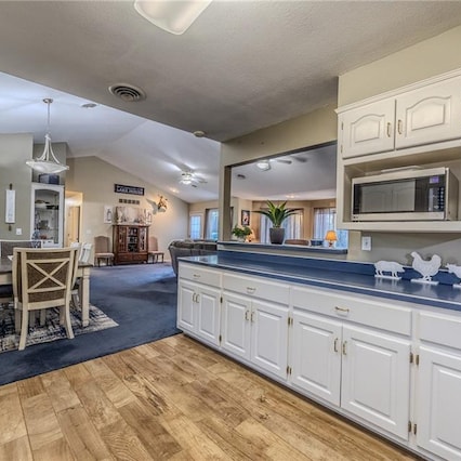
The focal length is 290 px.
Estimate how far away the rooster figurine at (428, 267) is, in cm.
185.1
